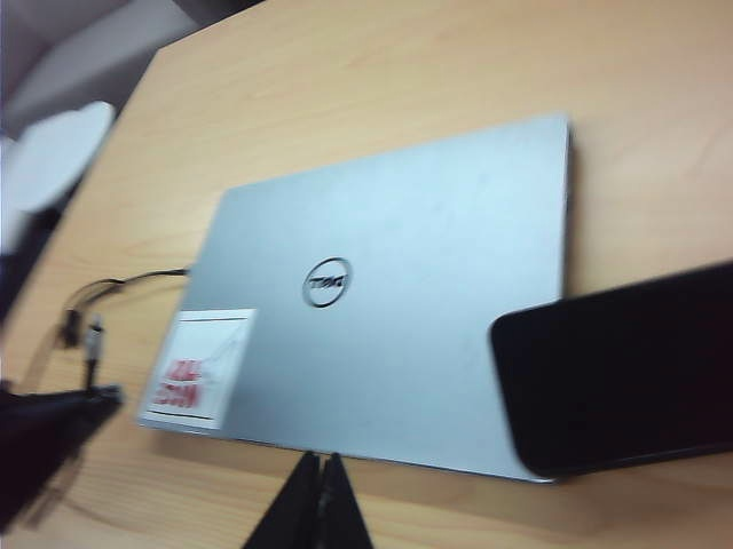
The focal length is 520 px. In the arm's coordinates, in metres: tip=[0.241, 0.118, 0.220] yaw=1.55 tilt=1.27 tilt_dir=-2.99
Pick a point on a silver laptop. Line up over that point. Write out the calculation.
Silver laptop: at (352, 283)
Spot straight below the gripper: below the picture
Gap right in the picture ≈ -0.097 m
Gap up in the picture ≈ 0.186 m
Picture right, in the arm's axes = (cos(yaw), sin(yaw)) = (cos(1.55), sin(1.55)) = (0.021, 1.000)
Picture up, in the arm's axes = (-sin(yaw), cos(yaw)) = (-1.000, 0.021)
Move = gap right × picture right + gap up × picture up = -0.097 × (0.021, 1.000) + 0.186 × (-1.000, 0.021) = (-0.188, -0.093) m
Target = tip + move = (0.241, 0.118) + (-0.188, -0.093) = (0.053, 0.025) m
Length of the move = √((-0.188)² + (-0.093)²) = 0.210 m
Lined up already (within 0.02 m)? 0.210 ≥ 0.02, so no
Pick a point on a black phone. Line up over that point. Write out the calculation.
Black phone: at (616, 376)
Spot straight below the gripper: below the picture
Gap right in the picture ≈ 0.047 m
Gap up in the picture ≈ 0.082 m
Picture right, in the arm's axes = (cos(yaw), sin(yaw)) = (cos(1.55), sin(1.55)) = (0.021, 1.000)
Picture up, in the arm's axes = (-sin(yaw), cos(yaw)) = (-1.000, 0.021)
Move = gap right × picture right + gap up × picture up = 0.047 × (0.021, 1.000) + 0.082 × (-1.000, 0.021) = (-0.081, 0.049) m
Target = tip + move = (0.241, 0.118) + (-0.081, 0.049) = (0.160, 0.167) m
Length of the move = √((-0.081)² + 0.049²) = 0.095 m
Lined up already (within 0.02 m)? 0.095 ≥ 0.02, so no
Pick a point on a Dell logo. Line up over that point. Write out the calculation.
Dell logo: at (326, 280)
Spot straight below the gripper: below the picture
Gap right in the picture ≈ -0.118 m
Gap up in the picture ≈ 0.196 m
Picture right, in the arm's axes = (cos(yaw), sin(yaw)) = (cos(1.55), sin(1.55)) = (0.021, 1.000)
Picture up, in the arm's axes = (-sin(yaw), cos(yaw)) = (-1.000, 0.021)
Move = gap right × picture right + gap up × picture up = -0.118 × (0.021, 1.000) + 0.196 × (-1.000, 0.021) = (-0.198, -0.114) m
Target = tip + move = (0.241, 0.118) + (-0.198, -0.114) = (0.043, 0.004) m
Length of the move = √((-0.198)² + (-0.114)²) = 0.228 m
Lined up already (within 0.02 m)? 0.228 ≥ 0.02, so no
